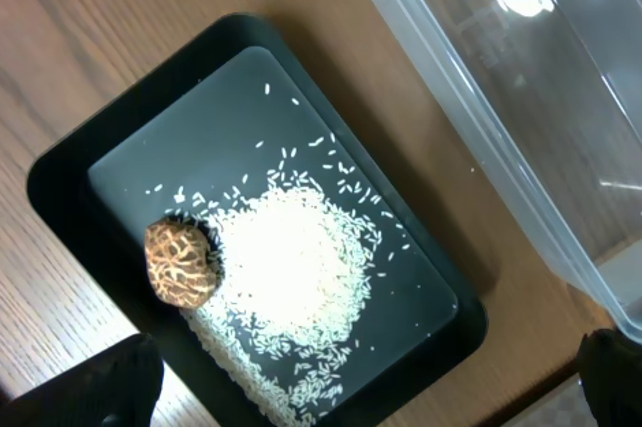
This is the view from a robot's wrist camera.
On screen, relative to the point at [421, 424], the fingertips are higher.
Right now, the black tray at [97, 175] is 0.30 metres from the gripper tips.
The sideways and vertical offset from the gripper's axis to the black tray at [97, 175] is 0.19 metres left and 0.05 metres down.
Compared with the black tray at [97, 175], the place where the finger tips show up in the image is lower.
